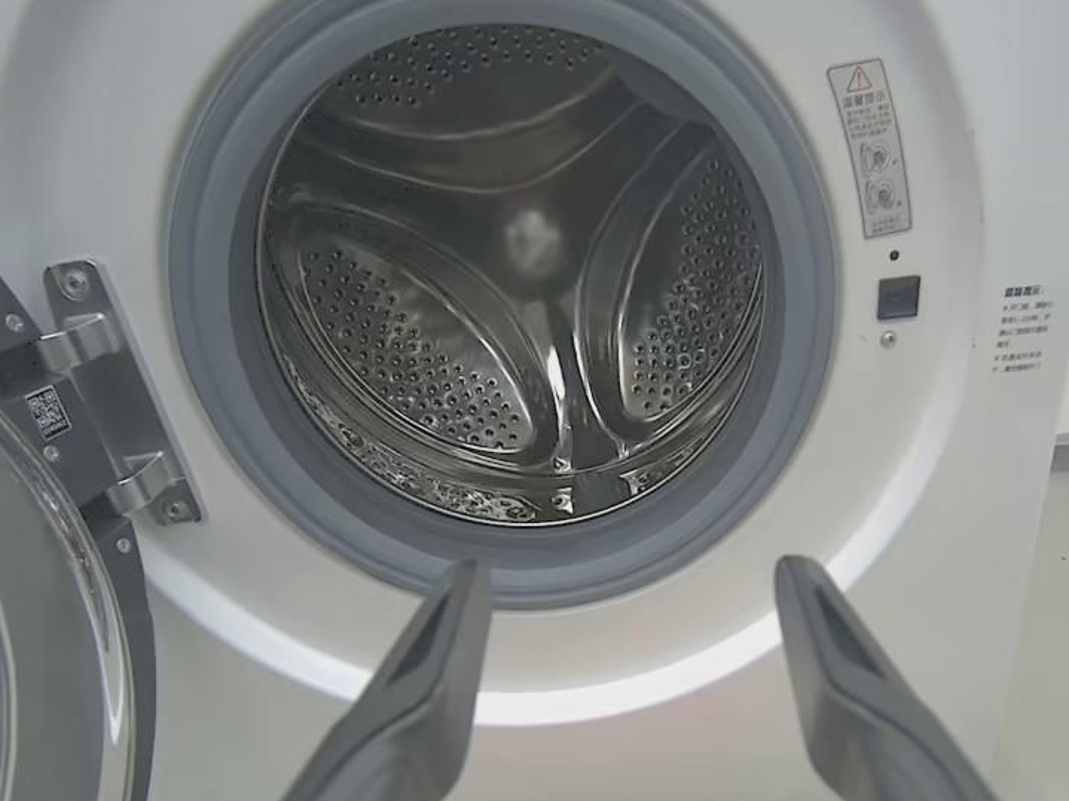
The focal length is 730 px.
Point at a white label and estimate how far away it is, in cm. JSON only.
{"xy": [861, 89], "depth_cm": 33.1}
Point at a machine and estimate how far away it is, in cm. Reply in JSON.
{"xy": [531, 245], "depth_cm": 42.0}
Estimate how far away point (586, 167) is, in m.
0.399
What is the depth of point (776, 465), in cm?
41.6
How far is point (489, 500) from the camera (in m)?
0.420
